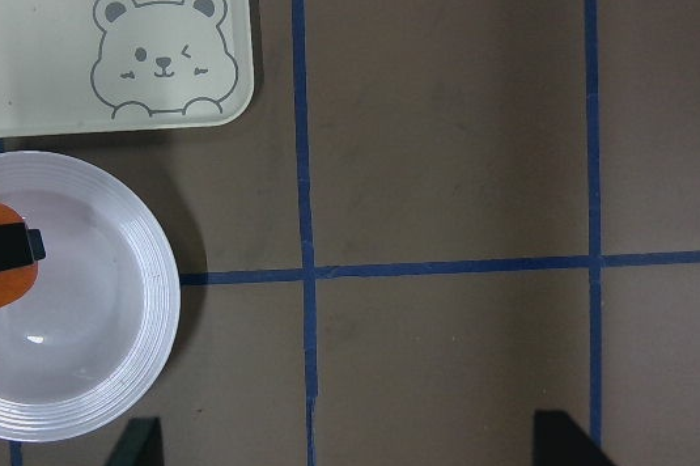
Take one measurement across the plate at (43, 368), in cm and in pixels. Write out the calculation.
Real span: about 22.4 cm
Edges: (15, 438), (54, 153)
Apparent span = sqrt((54 - 15)^2 + (438 - 153)^2) = 288 px
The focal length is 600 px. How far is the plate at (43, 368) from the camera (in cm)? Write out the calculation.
Distance = focal length * real span / apparent span = 600 * 22.4 / 288 = 46.7 cm
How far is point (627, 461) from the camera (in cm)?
51.4
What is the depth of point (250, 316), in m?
0.50
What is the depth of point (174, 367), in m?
0.50
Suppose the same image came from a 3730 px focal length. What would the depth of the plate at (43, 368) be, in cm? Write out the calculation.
Distance = focal length * real span / apparent span = 3730 * 22.4 / 288 = 290.1 cm
